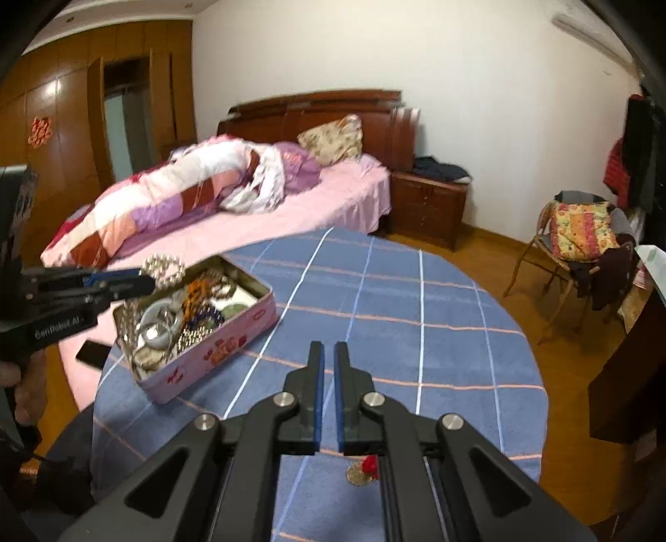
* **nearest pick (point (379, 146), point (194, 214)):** Point (194, 214)
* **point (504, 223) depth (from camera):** 1.63 metres
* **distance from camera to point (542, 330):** 0.98 metres
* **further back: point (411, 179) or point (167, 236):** Point (411, 179)
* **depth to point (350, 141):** 1.55 metres
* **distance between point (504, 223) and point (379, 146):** 1.15 metres
